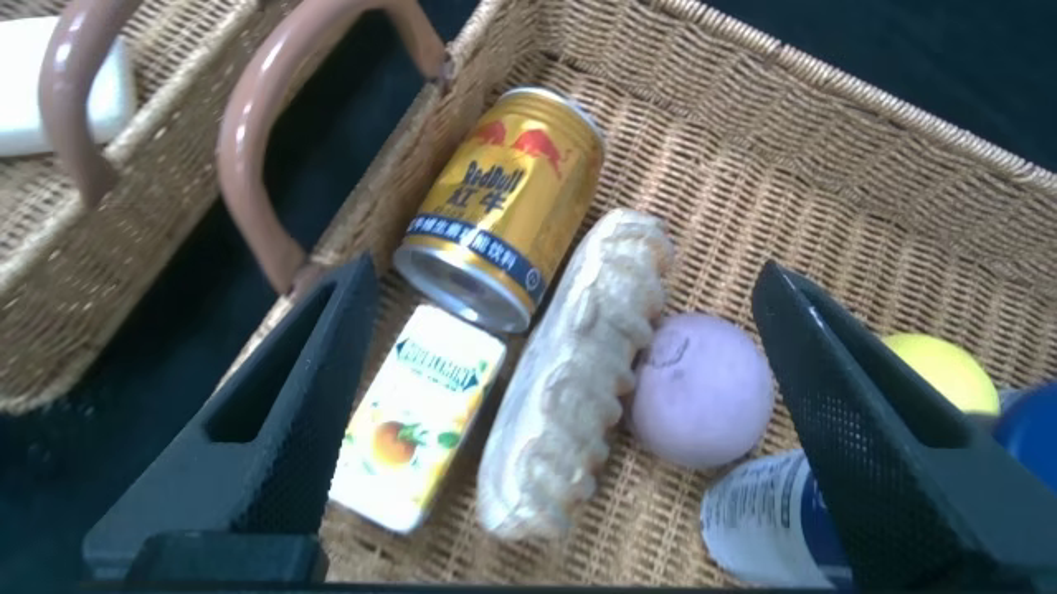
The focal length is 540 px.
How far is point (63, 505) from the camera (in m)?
0.224
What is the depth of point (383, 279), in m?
0.258
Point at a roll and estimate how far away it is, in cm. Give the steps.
Position in the image: (577, 380)
Opposite edges: (512, 539), (637, 214)
Span in the image = sqrt((637 - 512)^2 + (539 - 214)^2) = 348 px
Real span: about 13.2 cm
Distance = focal length * real span / span in the image = 540 * 13.2 / 348 = 20.5 cm
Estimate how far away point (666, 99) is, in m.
0.300
